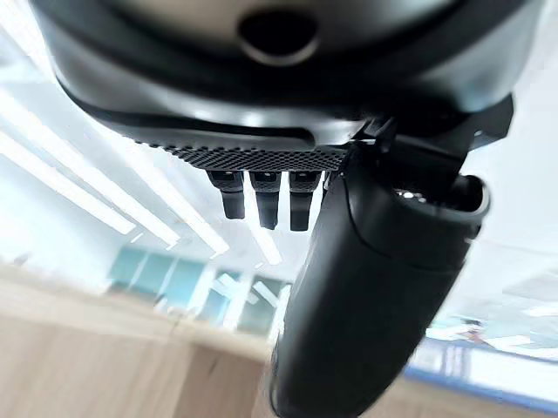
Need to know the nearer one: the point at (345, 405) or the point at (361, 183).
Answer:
point at (361, 183)
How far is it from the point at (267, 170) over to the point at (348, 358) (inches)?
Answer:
2.6
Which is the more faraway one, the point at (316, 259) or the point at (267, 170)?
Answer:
point at (267, 170)
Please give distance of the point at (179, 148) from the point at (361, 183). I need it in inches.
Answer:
1.9
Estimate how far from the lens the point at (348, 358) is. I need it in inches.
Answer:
3.0
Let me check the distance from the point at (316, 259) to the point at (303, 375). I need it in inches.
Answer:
1.6
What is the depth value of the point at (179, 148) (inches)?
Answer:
2.7
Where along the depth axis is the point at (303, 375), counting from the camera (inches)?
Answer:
3.3
